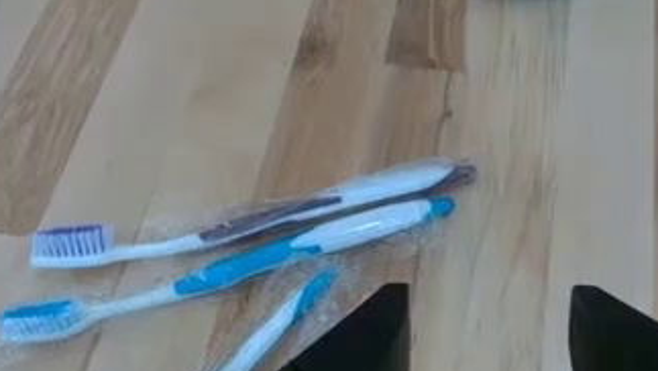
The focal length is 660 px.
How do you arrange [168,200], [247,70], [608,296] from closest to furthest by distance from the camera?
[608,296] → [168,200] → [247,70]

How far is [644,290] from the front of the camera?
25.8cm

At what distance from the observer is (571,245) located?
27.0 cm

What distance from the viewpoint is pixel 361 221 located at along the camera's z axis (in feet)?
0.914

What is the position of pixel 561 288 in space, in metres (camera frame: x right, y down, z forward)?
(0.096, 0.043, 0.263)

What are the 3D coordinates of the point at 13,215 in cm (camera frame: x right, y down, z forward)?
(-13.5, 1.3, 30.8)

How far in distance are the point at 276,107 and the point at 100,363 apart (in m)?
0.133

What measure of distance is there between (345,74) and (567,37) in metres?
0.113

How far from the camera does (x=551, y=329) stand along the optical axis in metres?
0.255

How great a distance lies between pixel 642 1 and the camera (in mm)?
325

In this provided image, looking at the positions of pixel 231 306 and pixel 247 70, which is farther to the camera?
pixel 247 70

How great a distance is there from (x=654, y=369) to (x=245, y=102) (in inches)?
10.69

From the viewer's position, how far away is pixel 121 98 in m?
0.331

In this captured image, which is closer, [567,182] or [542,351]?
[542,351]

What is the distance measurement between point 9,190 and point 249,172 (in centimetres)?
10.6

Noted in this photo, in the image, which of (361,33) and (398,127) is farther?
(361,33)

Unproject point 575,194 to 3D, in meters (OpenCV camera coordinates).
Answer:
(0.110, 0.004, 0.281)

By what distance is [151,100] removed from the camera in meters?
0.329

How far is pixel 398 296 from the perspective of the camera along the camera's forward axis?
9.9cm

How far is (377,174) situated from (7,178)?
0.166m

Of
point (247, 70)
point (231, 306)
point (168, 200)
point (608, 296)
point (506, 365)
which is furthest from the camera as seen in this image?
point (247, 70)

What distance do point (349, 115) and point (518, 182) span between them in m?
0.085

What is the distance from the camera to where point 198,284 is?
0.906 ft
